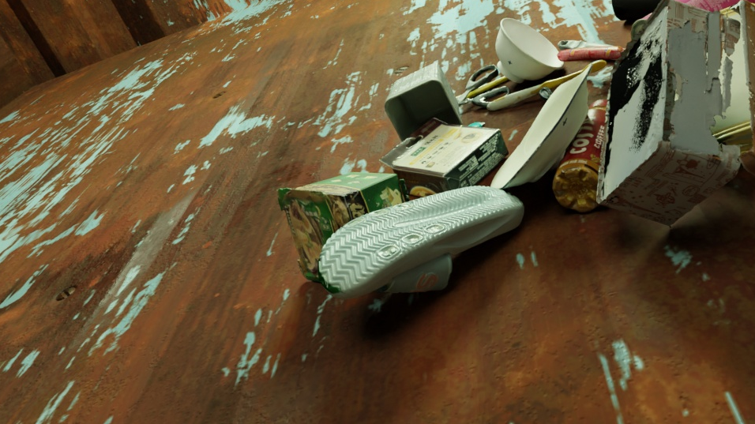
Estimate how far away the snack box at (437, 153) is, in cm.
94.9
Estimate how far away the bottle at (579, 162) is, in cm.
82.5
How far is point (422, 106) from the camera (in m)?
1.023
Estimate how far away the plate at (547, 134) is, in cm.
84.0
